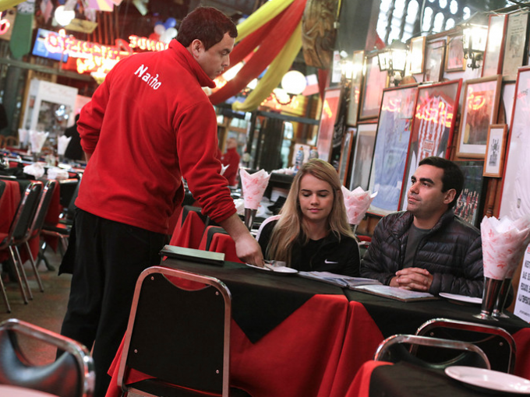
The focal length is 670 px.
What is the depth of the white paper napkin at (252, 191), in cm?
387.5
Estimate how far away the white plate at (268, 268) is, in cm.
269.9
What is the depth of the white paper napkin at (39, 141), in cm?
945.3
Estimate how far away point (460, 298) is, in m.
2.662
